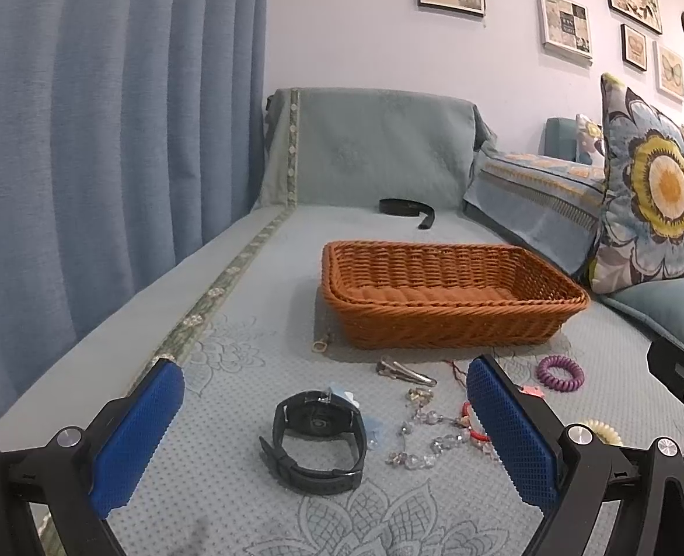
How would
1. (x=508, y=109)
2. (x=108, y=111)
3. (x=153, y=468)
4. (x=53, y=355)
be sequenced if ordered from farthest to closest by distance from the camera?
(x=508, y=109) > (x=108, y=111) > (x=53, y=355) > (x=153, y=468)

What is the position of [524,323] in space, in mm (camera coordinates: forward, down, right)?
(329, 47, 186)

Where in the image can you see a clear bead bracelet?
(422, 438)

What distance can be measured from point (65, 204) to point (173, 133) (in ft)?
1.234

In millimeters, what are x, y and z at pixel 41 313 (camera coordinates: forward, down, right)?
(355, 54, -400)

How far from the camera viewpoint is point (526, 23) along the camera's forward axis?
116.0 cm

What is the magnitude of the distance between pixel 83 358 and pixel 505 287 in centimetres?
54.4

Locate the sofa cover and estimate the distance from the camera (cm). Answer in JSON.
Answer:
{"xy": [222, 400], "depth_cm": 26.9}

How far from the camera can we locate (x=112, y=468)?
0.060 meters

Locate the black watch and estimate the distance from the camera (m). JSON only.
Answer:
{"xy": [318, 441], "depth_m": 0.236}

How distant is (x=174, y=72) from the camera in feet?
2.107

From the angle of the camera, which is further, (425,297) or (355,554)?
(425,297)

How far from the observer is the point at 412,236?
81.0 cm

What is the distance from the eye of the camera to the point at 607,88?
43.2cm

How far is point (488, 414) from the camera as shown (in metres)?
0.095

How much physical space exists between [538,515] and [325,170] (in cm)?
120.0

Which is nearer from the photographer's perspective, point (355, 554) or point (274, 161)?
point (355, 554)

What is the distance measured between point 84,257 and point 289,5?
1.338 metres

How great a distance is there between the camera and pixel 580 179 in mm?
647

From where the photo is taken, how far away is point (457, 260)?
47.5 centimetres
